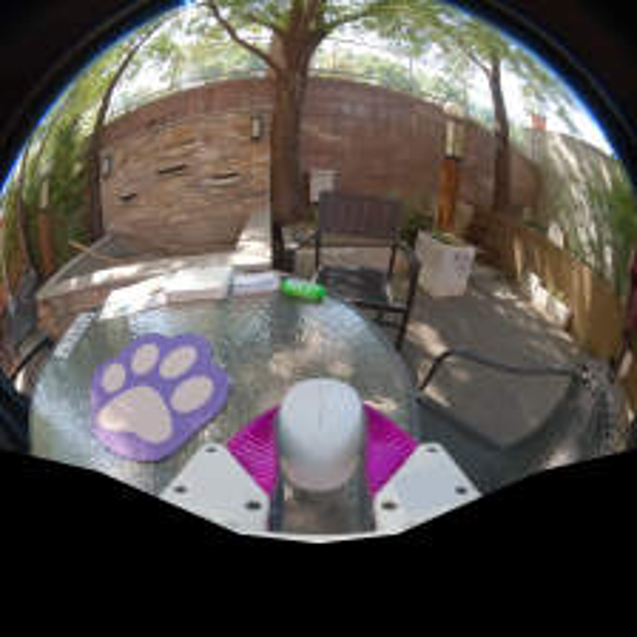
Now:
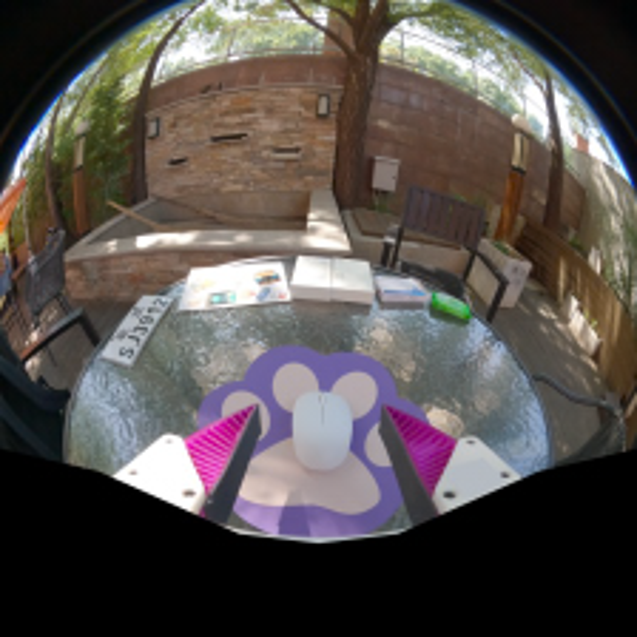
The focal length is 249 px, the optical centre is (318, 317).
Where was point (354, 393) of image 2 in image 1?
[177, 360]
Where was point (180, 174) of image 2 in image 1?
[132, 210]
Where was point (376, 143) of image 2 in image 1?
[312, 157]
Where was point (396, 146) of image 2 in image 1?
[332, 157]
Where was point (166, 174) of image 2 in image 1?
[119, 211]
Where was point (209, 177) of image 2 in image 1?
[157, 210]
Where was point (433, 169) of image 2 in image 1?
[371, 174]
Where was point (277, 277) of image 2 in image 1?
[163, 288]
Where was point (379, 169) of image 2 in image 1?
[314, 182]
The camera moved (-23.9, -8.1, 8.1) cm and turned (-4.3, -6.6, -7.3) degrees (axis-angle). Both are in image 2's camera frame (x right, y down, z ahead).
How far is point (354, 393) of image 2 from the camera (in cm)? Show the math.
In image 1: (177, 360)
Lens distortion: too large to triangulate
Depth: about 30.9 cm
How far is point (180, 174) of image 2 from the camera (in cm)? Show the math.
In image 1: (132, 210)
Lens distortion: too large to triangulate
Depth: about 252.5 cm
